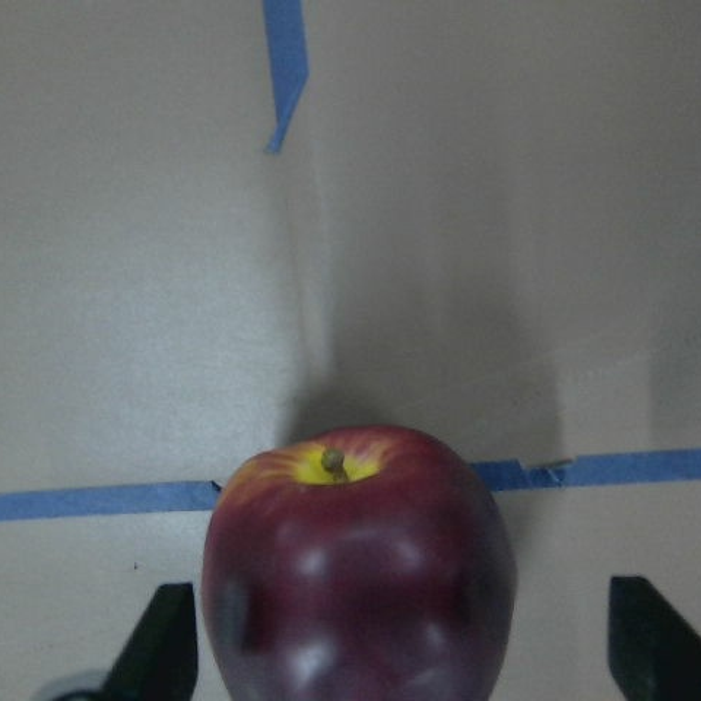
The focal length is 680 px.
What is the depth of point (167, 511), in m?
0.214
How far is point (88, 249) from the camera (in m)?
0.194
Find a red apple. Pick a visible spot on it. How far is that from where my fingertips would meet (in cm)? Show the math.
Where the fingertips would meet: at (397, 595), depth ≈ 16.0 cm
Red apple: at (359, 577), depth ≈ 14.2 cm
Forward = object depth - fingertip depth = 14.2 - 16.0 = -1.8 cm
Right of the fingertips ≈ -0.9 cm
Down from the fingertips ≈ -1.0 cm
Total distance = √(forward² + right² + down²) = √((-1.8)² + (-0.9)² + (-1.0)²) = 2.2 cm
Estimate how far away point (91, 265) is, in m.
0.196
